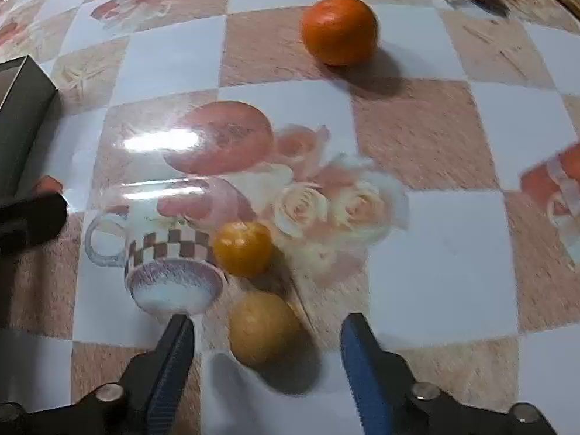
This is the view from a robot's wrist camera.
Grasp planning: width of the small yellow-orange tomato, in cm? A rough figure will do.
2

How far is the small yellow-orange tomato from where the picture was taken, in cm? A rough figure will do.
13

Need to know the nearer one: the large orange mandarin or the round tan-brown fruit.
round tan-brown fruit

